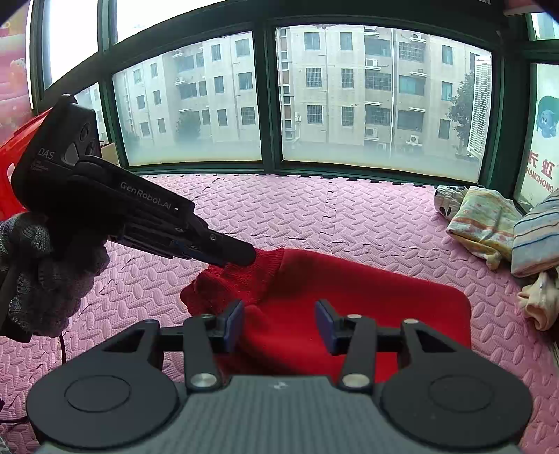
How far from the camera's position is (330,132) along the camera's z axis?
618 millimetres

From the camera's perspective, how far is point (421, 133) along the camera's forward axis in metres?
0.547

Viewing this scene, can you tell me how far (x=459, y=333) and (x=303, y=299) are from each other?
0.133m

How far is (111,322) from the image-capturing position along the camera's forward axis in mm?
265

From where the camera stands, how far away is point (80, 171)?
113mm

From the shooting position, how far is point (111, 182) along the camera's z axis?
0.123m

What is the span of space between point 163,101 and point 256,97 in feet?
1.050

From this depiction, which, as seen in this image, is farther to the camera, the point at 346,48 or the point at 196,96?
the point at 196,96

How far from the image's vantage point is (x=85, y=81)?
0.649m

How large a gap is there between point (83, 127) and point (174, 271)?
244 millimetres

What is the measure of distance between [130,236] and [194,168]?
612 millimetres

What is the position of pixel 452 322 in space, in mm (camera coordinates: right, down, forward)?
(145, 67, 173)

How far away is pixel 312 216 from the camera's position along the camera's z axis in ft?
1.484

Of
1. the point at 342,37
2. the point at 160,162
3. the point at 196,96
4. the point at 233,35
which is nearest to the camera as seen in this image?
the point at 342,37

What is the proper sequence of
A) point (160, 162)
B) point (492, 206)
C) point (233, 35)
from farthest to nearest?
point (160, 162)
point (233, 35)
point (492, 206)

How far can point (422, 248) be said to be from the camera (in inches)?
13.98

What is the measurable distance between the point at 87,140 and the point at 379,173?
2.045ft

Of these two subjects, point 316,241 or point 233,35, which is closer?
point 316,241

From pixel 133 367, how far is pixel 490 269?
0.428 metres

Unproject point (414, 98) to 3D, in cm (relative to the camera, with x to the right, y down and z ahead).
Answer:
(33.2, -35.0, 50.2)

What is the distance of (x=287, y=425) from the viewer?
4.2 cm

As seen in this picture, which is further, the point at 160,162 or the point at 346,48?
the point at 160,162

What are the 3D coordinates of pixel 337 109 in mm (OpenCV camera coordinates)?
(147, -332, 579)
